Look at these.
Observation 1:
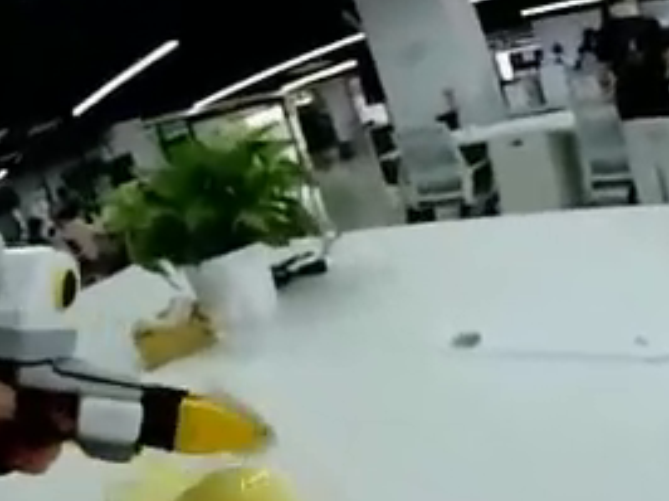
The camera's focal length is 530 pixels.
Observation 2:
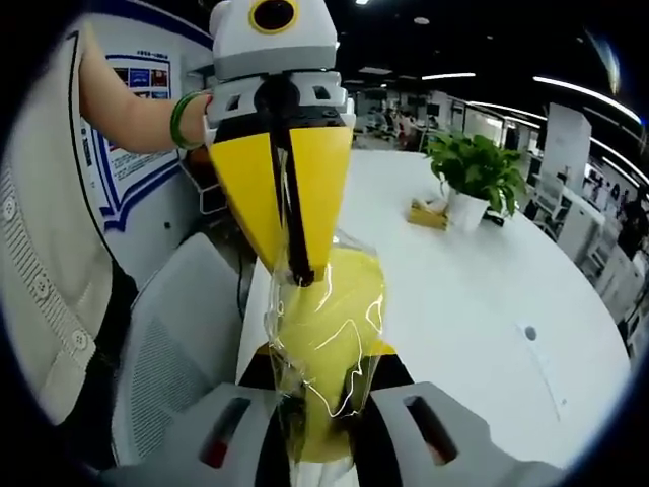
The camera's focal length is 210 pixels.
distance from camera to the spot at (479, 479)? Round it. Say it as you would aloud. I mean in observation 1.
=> Thirty-eight centimetres.
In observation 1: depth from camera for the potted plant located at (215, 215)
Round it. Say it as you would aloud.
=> Eighty-three centimetres.
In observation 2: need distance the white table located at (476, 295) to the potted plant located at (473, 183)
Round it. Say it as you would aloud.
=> Thirty-three centimetres.
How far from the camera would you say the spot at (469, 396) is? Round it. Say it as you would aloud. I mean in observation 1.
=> Fifty centimetres.
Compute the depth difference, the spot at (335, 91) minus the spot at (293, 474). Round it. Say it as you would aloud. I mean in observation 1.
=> Five hundred seven centimetres.
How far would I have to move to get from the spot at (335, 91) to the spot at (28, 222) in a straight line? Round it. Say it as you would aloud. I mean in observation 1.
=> Three hundred fifty-seven centimetres.
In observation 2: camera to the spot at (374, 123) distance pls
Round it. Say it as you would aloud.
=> Four hundred ninety-seven centimetres.
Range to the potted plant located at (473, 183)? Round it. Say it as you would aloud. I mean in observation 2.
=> Fifty-one centimetres.
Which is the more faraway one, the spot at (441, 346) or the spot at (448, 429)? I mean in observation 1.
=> The spot at (441, 346).
